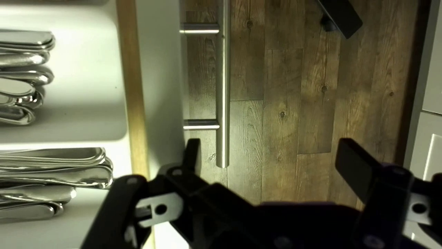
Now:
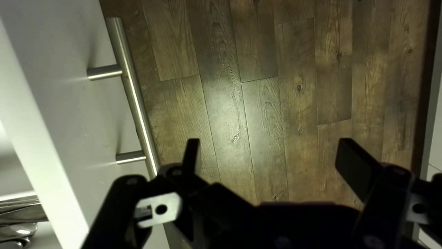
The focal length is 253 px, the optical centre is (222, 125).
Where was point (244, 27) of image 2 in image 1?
[236, 47]
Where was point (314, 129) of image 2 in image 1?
[293, 158]
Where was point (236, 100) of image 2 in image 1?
hidden
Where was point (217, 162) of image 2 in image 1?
hidden
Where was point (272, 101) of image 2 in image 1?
[255, 123]
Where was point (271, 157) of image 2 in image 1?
[247, 181]
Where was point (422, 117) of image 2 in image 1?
[399, 160]
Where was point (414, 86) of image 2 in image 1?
[393, 128]
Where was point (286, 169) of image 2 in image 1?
[261, 196]
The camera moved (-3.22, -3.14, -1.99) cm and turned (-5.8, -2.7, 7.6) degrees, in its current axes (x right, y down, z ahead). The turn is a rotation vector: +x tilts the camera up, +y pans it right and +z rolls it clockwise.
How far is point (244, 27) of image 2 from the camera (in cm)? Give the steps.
Match in image 1: (236, 47)
Lens distortion: small
Corrected for the turn = (236, 47) rotated by (5.8, 2.7, -7.6) degrees = (236, 16)
Shift in y = 16 − 27 = -11 px
Pixels from centre = 16 − 125 = -109 px
Depth = (focal length × move down − pixels from centre × move ahead) / shift = (253 × (-3.14) − (-109) × (-1.99)) / (-11) = (-794.42 − 216.91) / (-11) = -1011.33 / (-11) = 91.9 cm
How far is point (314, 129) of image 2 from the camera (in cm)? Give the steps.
Match in image 1: (293, 158)
Lens distortion: small
Corrected for the turn = (293, 158) rotated by (5.8, 2.7, -7.6) degrees = (308, 122)
Shift in y = 122 − 129 = -7 px, too small to triangulate
Estimated depth ≈ 108.4 cm
